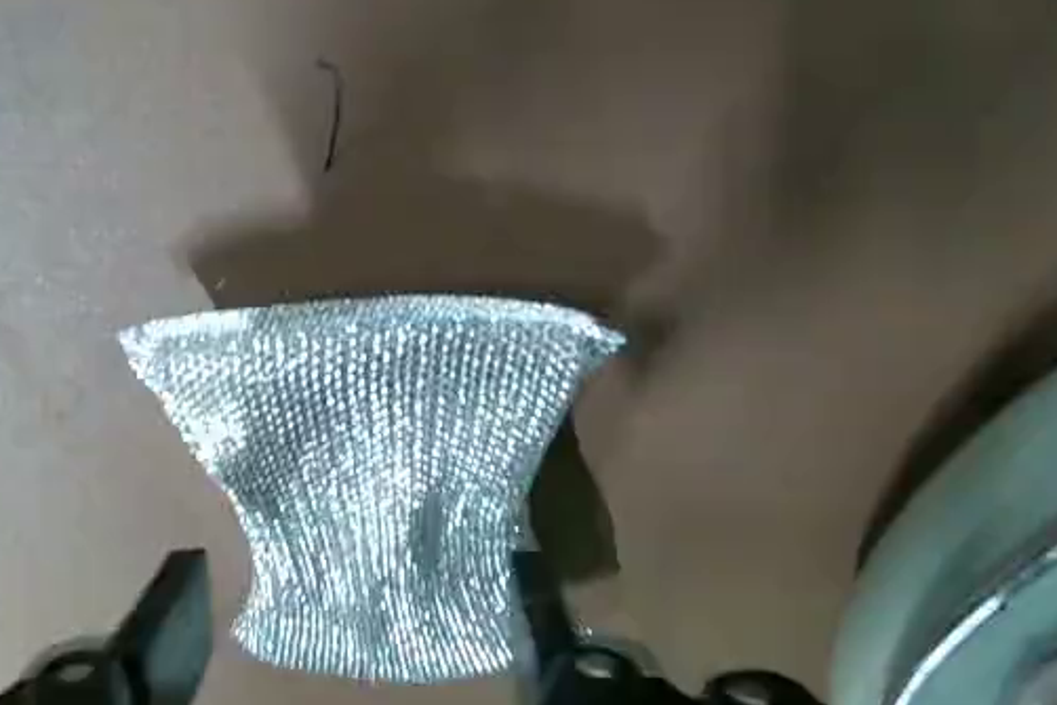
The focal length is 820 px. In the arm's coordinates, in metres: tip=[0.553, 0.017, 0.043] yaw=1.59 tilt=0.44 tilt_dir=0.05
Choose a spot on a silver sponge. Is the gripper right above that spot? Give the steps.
Silver sponge: at (388, 482)
Spot straight below the gripper: (366, 516)
Offset right in the picture ~ 0.005 m
Offset up in the picture ~ 0.009 m
Picture right, in the arm's axes = (cos(yaw), sin(yaw)) = (cos(1.59), sin(1.59)) = (-0.019, 1.000)
Picture up, in the arm's axes = (-sin(yaw), cos(yaw)) = (-1.000, -0.019)
Move = offset right * picture right + offset up * picture up = 0.005 * (-0.019, 1.000) + 0.009 * (-1.000, -0.019) = (-0.009, 0.005) m
Goal = tip + move = (0.553, 0.017) + (-0.009, 0.005) = (0.544, 0.022) m
Length of the move = sqrt((-0.009)**2 + 0.005**2) = 0.010 m
Lined up (within 0.02 m)? 0.010 < 0.02, so yes
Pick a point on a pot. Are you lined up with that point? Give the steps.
Pot: at (996, 609)
Spot straight below the gripper: (366, 516)
Offset right in the picture ~ 0.109 m
Offset up in the picture ~ 0.008 m (measured in the arm's xy plane; from this camera angle, the point appears below the landing spot)
Picture right, in the arm's axes = (cos(yaw), sin(yaw)) = (cos(1.59), sin(1.59)) = (-0.019, 1.000)
Picture up, in the arm's axes = (-sin(yaw), cos(yaw)) = (-1.000, -0.019)
Move = offset right * picture right + offset up * picture up = 0.109 * (-0.019, 1.000) + 0.008 * (-1.000, -0.019) = (-0.010, 0.109) m
Goal = tip + move = (0.553, 0.017) + (-0.010, 0.109) = (0.543, 0.126) m
Length of the move = sqrt((-0.010)**2 + 0.109**2) = 0.109 m
Lined up (within 0.02 m)? 0.109 >= 0.02, so no
